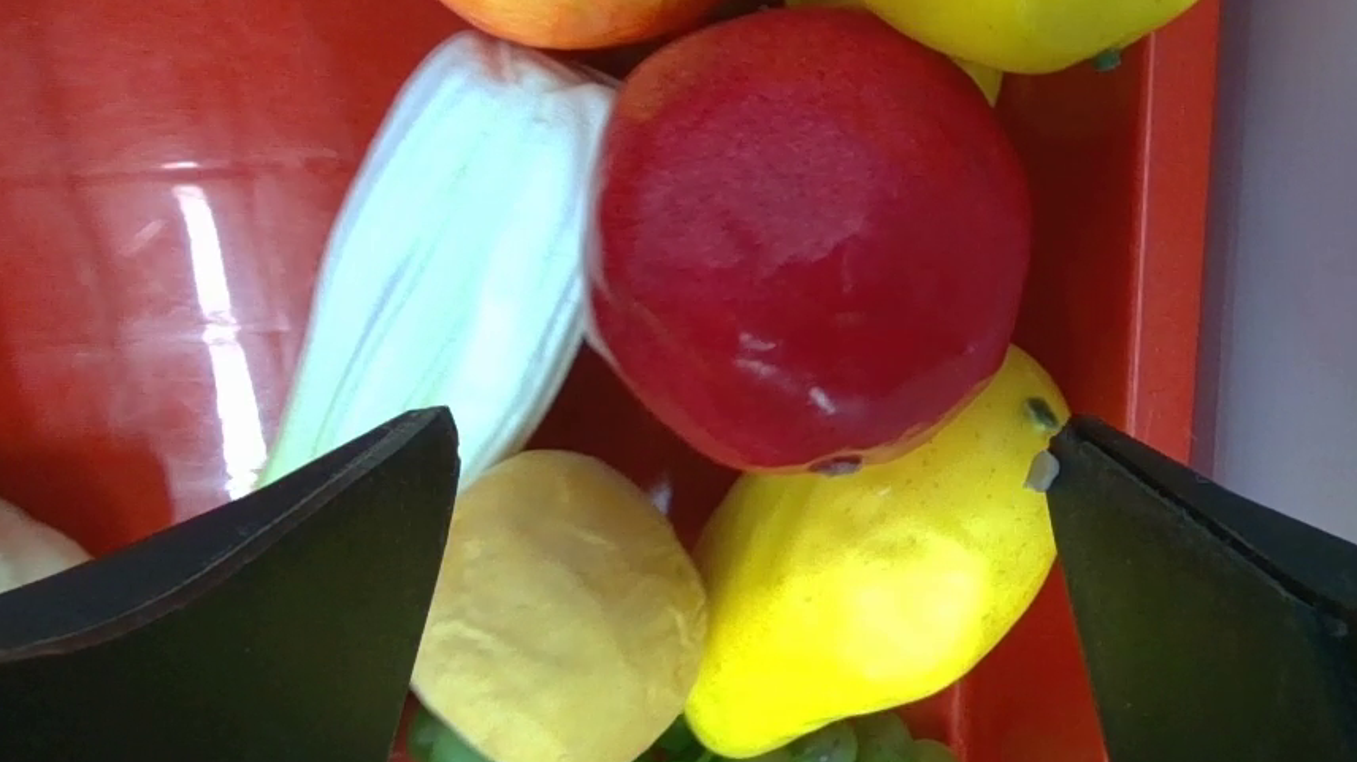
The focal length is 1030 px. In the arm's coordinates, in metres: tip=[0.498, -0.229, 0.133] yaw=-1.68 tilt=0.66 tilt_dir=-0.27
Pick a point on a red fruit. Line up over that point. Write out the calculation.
Red fruit: at (807, 235)
Spot straight below the gripper: (741, 425)
Gap right in the image ~ 0.009 m
Gap up in the image ~ 0.028 m
Image right, in the arm's axes = (cos(yaw), sin(yaw)) = (cos(-1.68), sin(-1.68)) = (-0.109, -0.994)
Image up, in the arm's axes = (-sin(yaw), cos(yaw)) = (0.994, -0.109)
Move = gap right * image right + gap up * image up = 0.009 * (-0.109, -0.994) + 0.028 * (0.994, -0.109) = (0.027, -0.012) m
Target = tip + move = (0.498, -0.229) + (0.027, -0.012) = (0.525, -0.241) m
Distance to move = sqrt(0.027**2 + (-0.012)**2) = 0.030 m
Lined up to begin with (within 0.02 m)? 0.030 >= 0.02, so no
